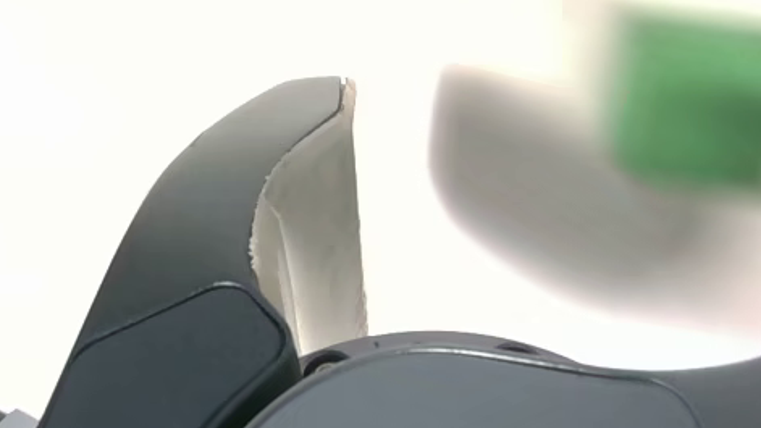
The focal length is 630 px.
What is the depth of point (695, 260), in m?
0.212
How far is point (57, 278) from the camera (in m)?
0.309
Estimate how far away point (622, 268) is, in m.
0.221
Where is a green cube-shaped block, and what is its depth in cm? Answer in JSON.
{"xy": [708, 92], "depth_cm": 19.4}
